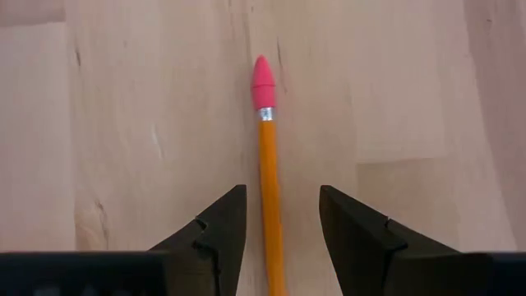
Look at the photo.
left/right shift for the orange pencil at <269, 197> - left: 0.7 centimeters
the orange pencil at <269, 197> forward separation from the fingertips along the gripper's axis - 0.7 centimeters
